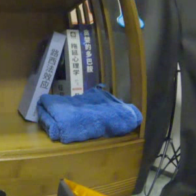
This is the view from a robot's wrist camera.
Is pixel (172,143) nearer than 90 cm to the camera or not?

no

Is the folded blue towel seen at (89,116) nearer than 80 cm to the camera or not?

yes

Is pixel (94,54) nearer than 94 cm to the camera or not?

yes

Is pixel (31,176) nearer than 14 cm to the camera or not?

no

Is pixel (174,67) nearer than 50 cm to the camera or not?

no

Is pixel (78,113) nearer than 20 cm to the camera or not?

no

